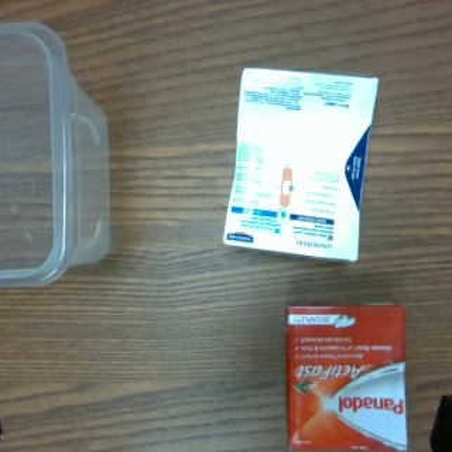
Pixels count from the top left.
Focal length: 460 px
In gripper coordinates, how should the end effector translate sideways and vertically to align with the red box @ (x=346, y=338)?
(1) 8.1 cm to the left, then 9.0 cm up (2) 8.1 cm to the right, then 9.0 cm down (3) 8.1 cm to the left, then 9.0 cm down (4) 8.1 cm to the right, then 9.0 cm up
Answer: (2)
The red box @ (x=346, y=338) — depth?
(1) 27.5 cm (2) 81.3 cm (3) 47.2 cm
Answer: (1)
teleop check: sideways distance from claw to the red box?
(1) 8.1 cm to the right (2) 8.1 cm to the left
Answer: (1)
